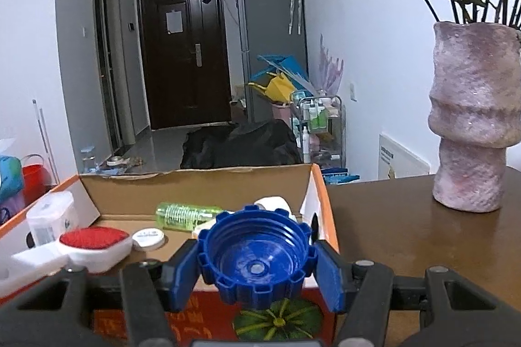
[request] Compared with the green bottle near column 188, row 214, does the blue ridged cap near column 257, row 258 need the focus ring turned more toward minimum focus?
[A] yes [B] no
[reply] A
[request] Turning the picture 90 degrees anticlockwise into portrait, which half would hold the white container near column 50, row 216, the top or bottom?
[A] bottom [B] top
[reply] A
